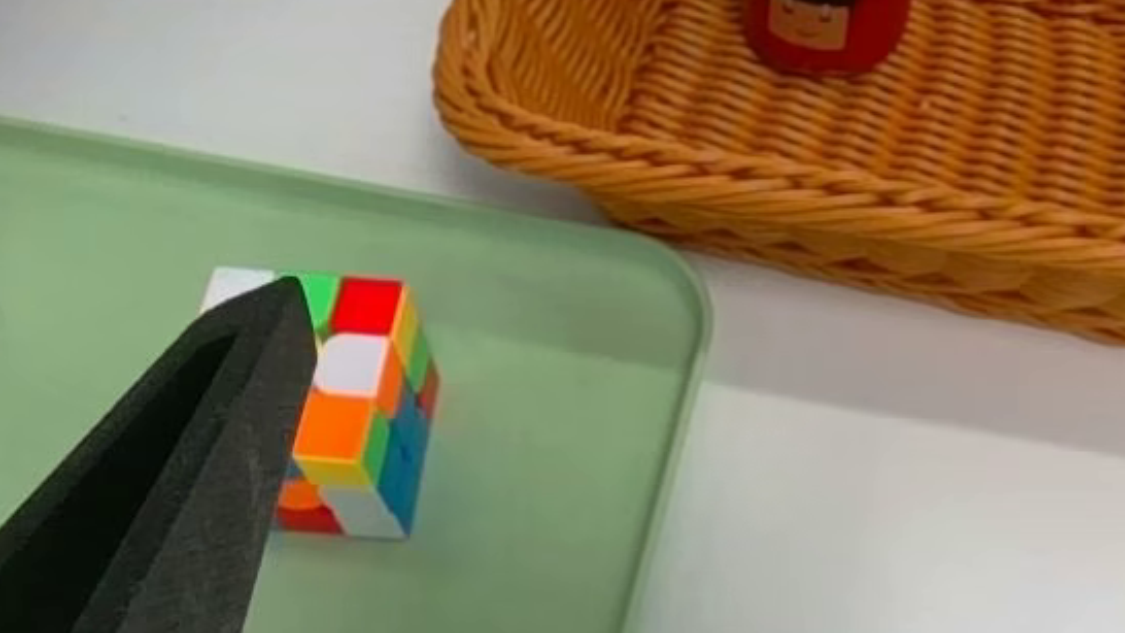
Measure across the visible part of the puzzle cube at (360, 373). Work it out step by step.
Physical span ≈ 7.4 cm
Edges: (355, 537), (364, 277)
Apparent span = √((364 − 355)² + (537 − 277)²) = 260 px
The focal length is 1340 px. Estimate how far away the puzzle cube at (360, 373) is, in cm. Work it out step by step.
Distance = focal length × physical span ÷ apparent span = 1340 × 7.4 ÷ 260 = 38.1 cm
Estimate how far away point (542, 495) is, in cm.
39.8
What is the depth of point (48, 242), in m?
0.446
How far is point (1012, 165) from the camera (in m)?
0.445
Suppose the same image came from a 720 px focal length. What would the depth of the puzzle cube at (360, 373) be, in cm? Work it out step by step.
Distance = focal length × physical span ÷ apparent span = 720 × 7.4 ÷ 260 = 20.5 cm
